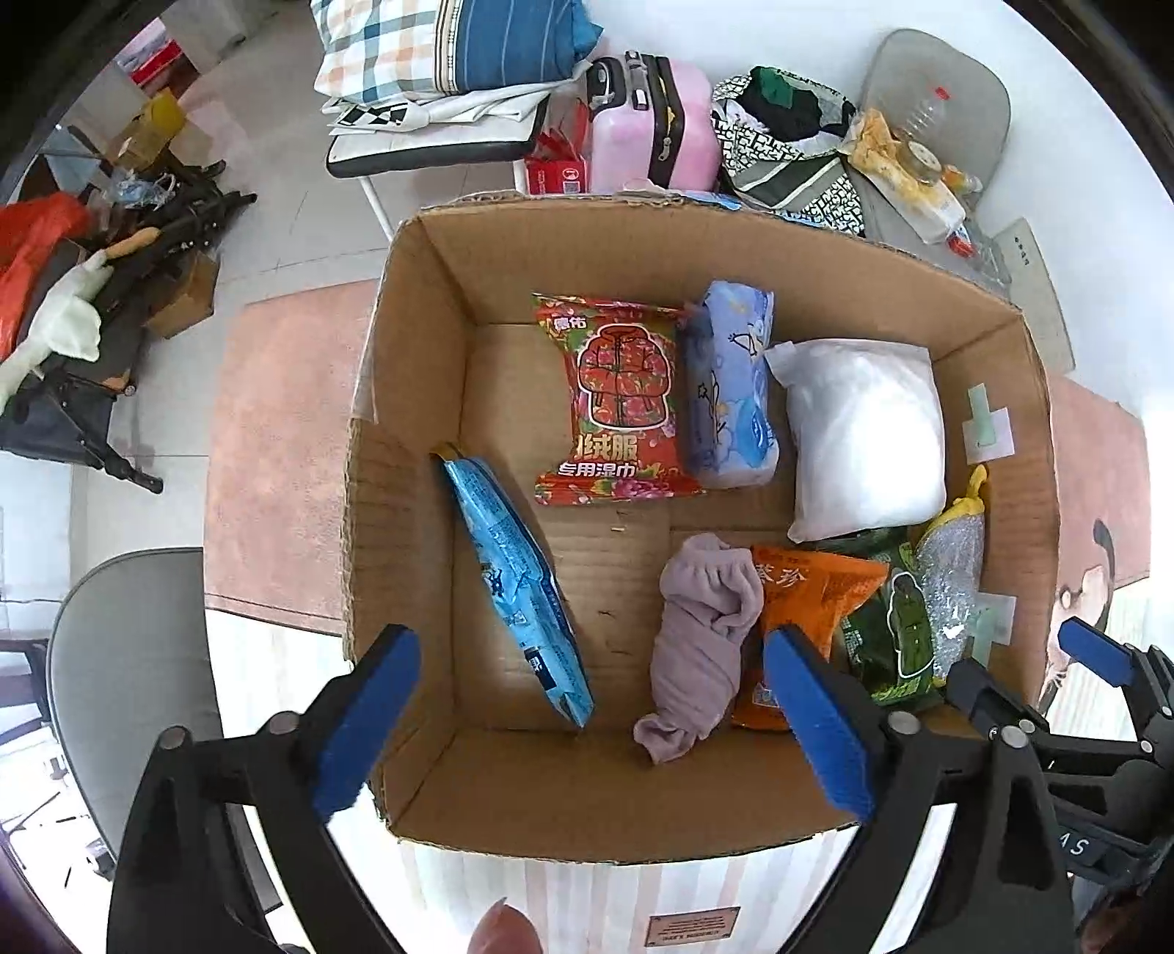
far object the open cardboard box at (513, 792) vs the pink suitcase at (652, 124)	the pink suitcase
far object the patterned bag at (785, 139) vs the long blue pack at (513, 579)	the patterned bag
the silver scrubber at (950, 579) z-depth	21.1 cm
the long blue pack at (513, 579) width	3.6 cm
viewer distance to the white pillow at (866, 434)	20.0 cm
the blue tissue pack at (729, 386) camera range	19.5 cm
